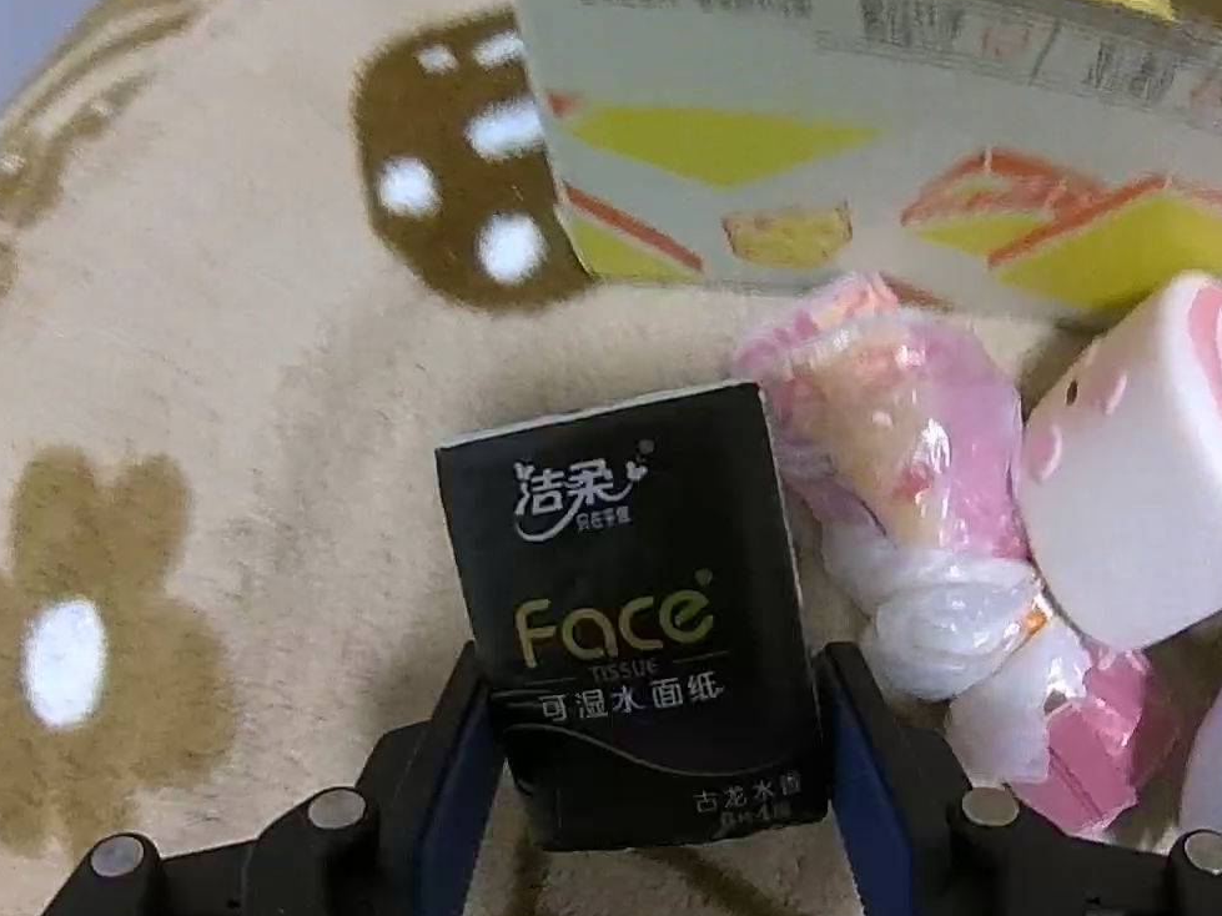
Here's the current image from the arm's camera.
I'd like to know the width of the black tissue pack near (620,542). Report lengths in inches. Roughly 1.7 inches
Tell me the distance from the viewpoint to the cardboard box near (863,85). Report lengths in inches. Roughly 4.4 inches
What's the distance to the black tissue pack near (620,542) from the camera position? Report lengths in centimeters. Roughly 9.9 centimeters
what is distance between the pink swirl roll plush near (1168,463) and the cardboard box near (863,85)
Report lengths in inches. Roughly 3.2 inches
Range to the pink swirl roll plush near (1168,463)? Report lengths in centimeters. Roughly 11.0 centimeters
